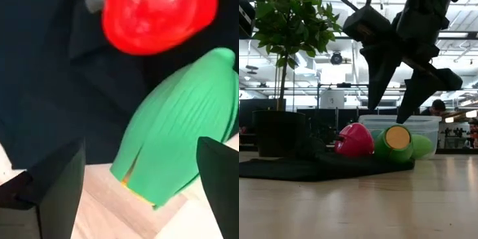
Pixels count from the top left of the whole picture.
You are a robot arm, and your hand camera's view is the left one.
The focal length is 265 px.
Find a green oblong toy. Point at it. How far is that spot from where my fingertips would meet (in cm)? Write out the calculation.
Where the fingertips would meet: pixel (145, 147), depth ≈ 10.9 cm
Green oblong toy: pixel (179, 126), depth ≈ 12.5 cm
Forward = object depth - fingertip depth = 12.5 - 10.9 = 1.6 cm
Right of the fingertips ≈ 1.8 cm
Down from the fingertips ≈ -0.7 cm
Total distance = √(forward² + right² + down²) = √(1.6² + 1.8² + (-0.7)²) = 2.5 cm
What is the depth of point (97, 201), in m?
0.195
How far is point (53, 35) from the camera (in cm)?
18.0
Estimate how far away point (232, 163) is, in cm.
8.1
